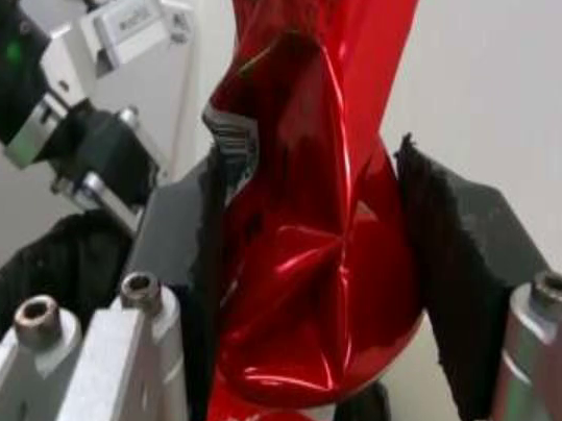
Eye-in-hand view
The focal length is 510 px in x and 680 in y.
[request] Guess how far the spot at pixel (84, 414) is from the lens. I need it in centimeters. Number only.
[reply] 6.1
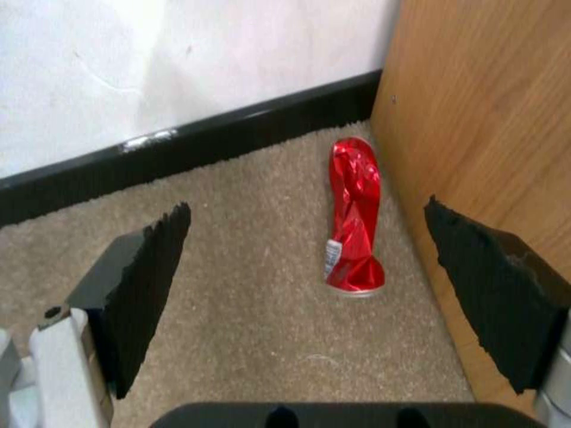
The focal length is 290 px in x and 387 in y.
[request] Guess how far the black strip at (196, 142) is from the lens. I need it in centimeters. Number only.
[reply] 34.0
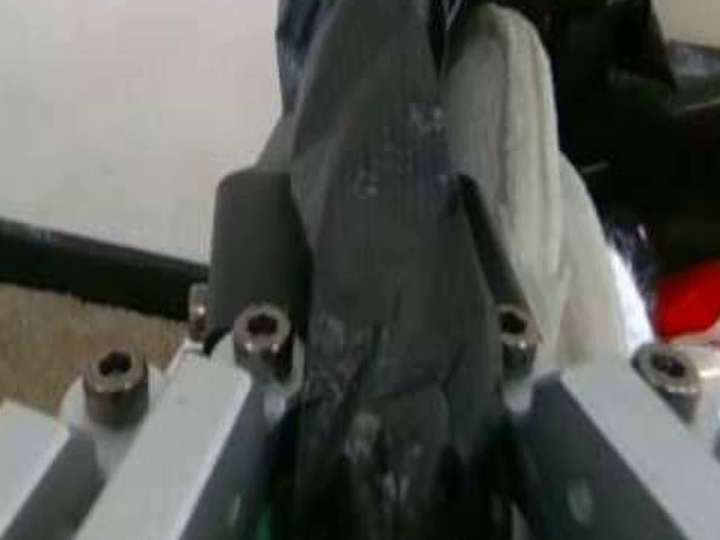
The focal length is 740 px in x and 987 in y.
[request] Guess how far the spot at pixel (645, 30) is from the lens. I need it in centimeters. Number only.
[reply] 18.8
